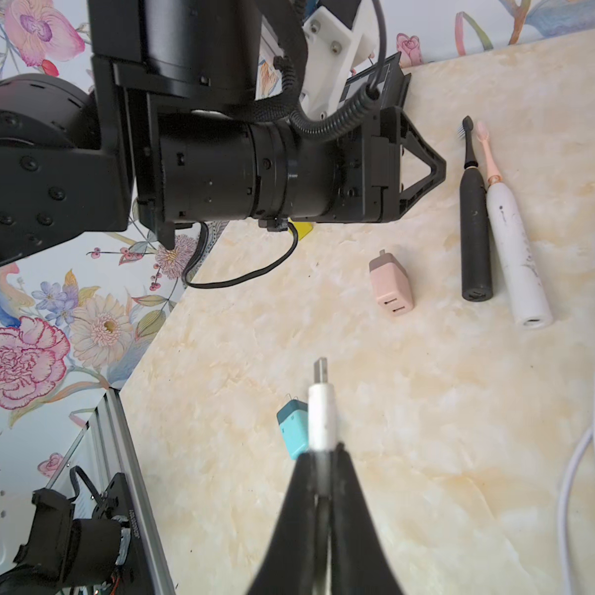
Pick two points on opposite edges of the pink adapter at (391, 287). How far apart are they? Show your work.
Real size ≈ 6.0 cm
Edge pixels: (380, 253), (400, 314)
Size in pixels = √((400 − 380)² + (314 − 253)²) = 64 px
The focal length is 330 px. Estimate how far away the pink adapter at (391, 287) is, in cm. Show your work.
Depth = focal length × real size / size in pixels = 330 × 6.0 / 64 = 30.9 cm
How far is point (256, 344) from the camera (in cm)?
45.4
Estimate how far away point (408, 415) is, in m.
0.287
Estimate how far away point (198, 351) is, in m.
0.534
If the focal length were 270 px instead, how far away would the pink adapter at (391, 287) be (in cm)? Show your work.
Depth = focal length × real size / size in pixels = 270 × 6.0 / 64 = 25.3 cm
